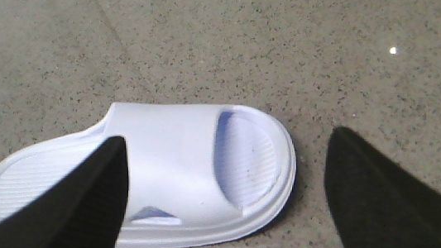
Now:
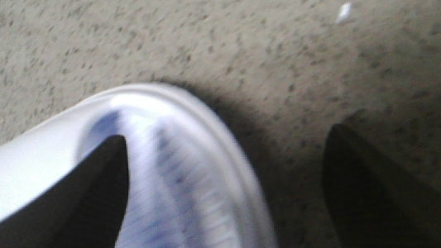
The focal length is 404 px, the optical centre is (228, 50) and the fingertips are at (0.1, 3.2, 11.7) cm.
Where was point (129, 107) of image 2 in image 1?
[241, 112]
